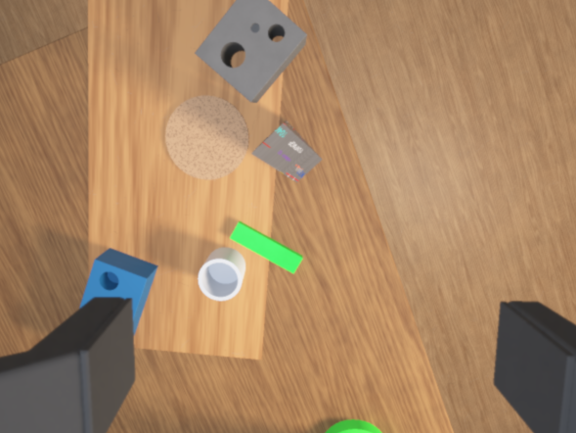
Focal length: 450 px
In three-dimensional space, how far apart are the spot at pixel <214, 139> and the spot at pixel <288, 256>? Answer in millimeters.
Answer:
166
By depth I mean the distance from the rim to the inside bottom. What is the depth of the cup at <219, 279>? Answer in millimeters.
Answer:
40
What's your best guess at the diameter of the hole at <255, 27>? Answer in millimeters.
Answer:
9
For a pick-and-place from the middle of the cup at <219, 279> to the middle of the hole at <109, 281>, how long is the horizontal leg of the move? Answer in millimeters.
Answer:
131
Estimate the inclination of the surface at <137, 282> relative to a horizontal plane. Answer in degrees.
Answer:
1
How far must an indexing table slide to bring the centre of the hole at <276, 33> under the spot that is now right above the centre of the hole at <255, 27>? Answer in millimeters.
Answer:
21
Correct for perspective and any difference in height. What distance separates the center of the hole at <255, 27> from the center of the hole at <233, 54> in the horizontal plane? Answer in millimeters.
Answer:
33
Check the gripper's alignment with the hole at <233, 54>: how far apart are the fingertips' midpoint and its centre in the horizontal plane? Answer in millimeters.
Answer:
130
